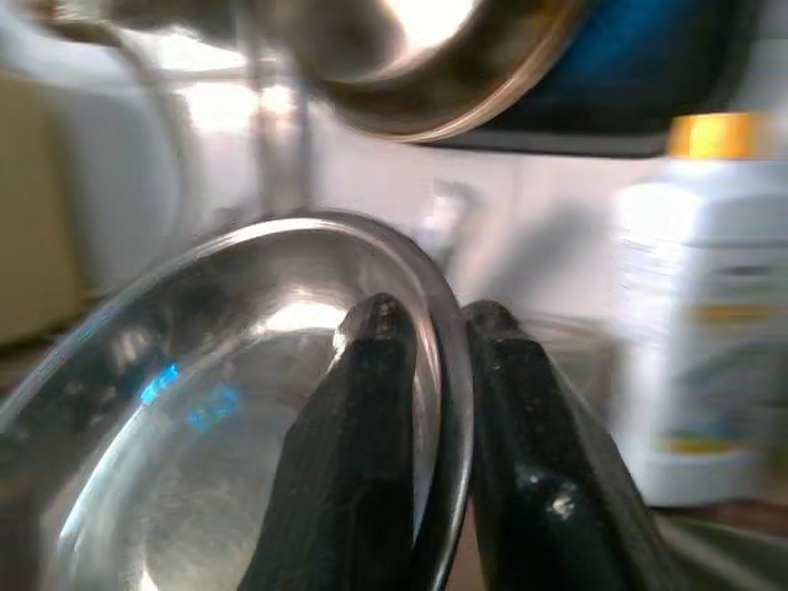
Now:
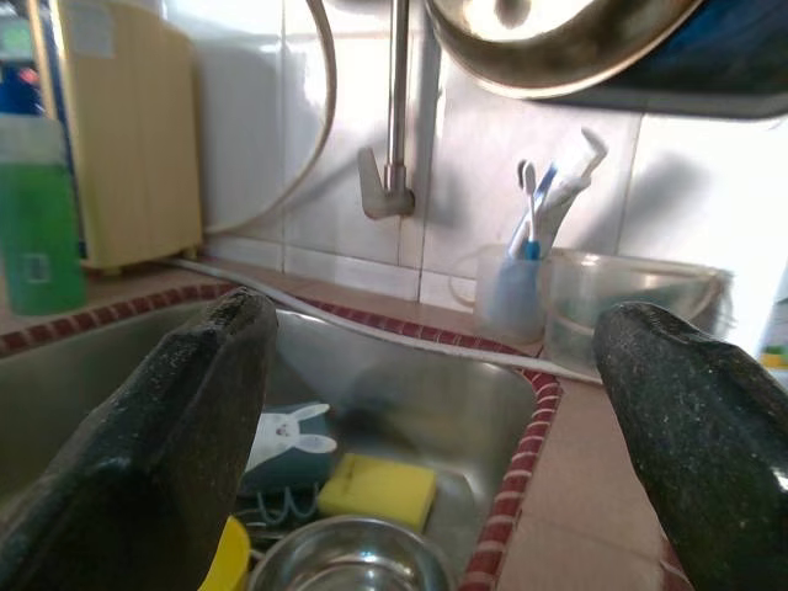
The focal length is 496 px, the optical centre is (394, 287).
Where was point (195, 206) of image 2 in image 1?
[66, 271]
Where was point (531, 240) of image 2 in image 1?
hidden
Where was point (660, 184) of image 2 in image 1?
[554, 229]
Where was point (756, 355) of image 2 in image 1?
[658, 434]
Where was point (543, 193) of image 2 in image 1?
hidden
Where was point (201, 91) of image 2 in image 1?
[65, 143]
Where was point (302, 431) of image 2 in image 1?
hidden
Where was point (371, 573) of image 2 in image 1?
out of view
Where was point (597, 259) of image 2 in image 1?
hidden
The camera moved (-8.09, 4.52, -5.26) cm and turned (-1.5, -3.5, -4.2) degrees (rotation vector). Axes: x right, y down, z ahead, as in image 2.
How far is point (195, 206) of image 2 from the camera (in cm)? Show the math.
In image 1: (66, 271)
Lens distortion: small
Corrected for the turn = (66, 271) rotated by (1.5, 3.5, 4.2) degrees = (110, 237)
Parallax in x = 110 - 195 = -85 px
Pixels from centre = 110 - 394 = -284 px
Depth = (focal length * move right - pixels from centre * move ahead) / parallax = (496 * (-8.09) - (-284) * (-5.26)) / (-85) = (-4012.64 - 1493.84) / (-85) = -5506.48 / (-85) = 64.8 cm
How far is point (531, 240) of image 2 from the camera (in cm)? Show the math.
In image 1: hidden, so can't triangulate
Estimated depth: about 42.2 cm
